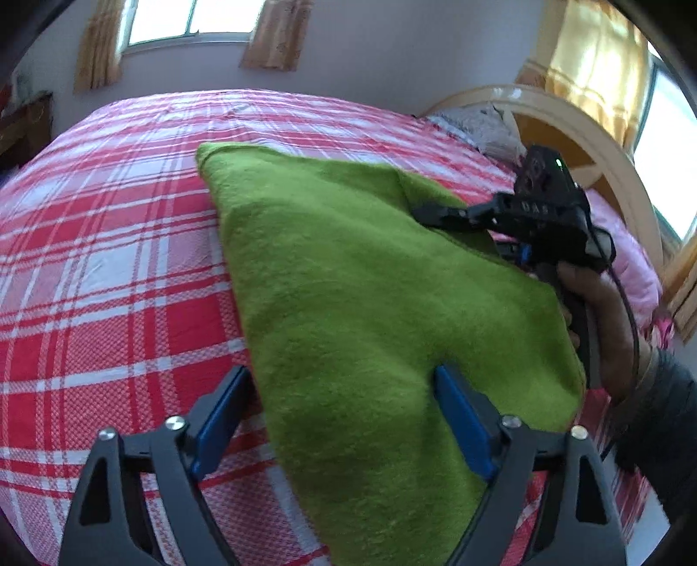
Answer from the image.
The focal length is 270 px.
From this vantage point, how far off is the surface at (494, 288)? (Unit: cm) No need to be exact. Return JSON.
Answer:
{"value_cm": 14}
What depth would a depth sensor at the camera report for the surface at (307, 73)? (Unit: cm) No need to be exact. Return JSON.
Answer:
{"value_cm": 137}
Let me know the depth of the surface at (490, 427). (Unit: cm) No need to be exact. Return JSON.
Answer:
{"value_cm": 6}
Depth to the surface at (377, 383), please. (Unit: cm) No need to be exact. Return JSON.
Answer:
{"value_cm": 9}
Depth estimate for the surface at (299, 241), please. (Unit: cm) No need to be exact. Return JSON.
Answer:
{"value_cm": 11}
Find out if the surface at (511, 341) is farther than 7 cm from the camera
Return JSON.
Answer:
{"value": true}
From the camera, how far is the surface at (252, 240)? (Unit: cm) No need to be exact. Return JSON.
Answer:
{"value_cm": 11}
